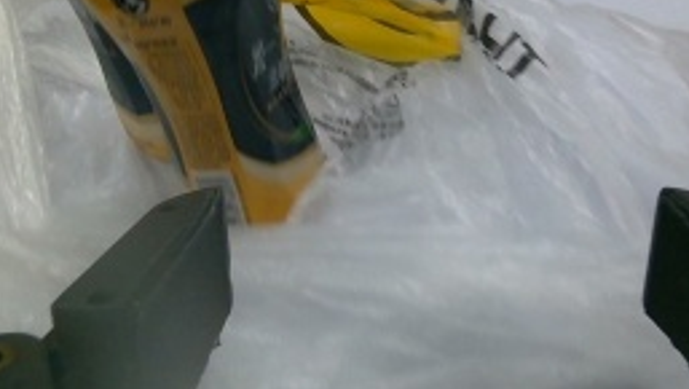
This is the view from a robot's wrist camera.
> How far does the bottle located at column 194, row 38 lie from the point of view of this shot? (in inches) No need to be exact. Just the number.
7
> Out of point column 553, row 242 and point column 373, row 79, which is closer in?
point column 553, row 242
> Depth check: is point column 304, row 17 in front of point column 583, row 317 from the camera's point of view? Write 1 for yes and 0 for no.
0
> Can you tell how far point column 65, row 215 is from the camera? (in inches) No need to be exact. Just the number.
10
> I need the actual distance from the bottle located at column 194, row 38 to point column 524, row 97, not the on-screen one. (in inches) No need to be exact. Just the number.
6
